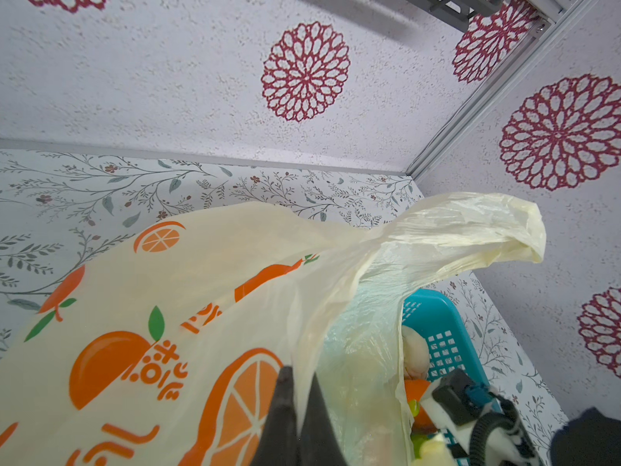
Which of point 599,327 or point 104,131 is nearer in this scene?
point 104,131

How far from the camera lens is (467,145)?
2.340 ft

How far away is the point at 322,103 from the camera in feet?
1.743

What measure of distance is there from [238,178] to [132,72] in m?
0.213

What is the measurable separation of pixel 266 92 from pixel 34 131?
1.181ft

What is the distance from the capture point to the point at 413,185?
77.0 cm

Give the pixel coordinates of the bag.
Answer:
(150, 307)

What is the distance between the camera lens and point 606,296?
1.698 ft

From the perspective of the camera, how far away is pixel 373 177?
27.60 inches

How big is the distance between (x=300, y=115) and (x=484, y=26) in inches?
15.59

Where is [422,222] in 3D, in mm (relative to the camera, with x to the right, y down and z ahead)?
(68, -6, 162)

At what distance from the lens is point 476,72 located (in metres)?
0.610

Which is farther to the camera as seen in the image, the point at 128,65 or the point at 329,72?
the point at 329,72

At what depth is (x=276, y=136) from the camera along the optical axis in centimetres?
55.4

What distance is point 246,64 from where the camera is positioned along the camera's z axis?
1.381ft

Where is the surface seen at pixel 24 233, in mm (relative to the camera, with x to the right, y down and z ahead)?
(-347, 1, 302)

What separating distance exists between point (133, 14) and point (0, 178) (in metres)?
0.262

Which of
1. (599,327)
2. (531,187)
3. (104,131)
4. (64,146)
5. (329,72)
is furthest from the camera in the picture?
(531,187)
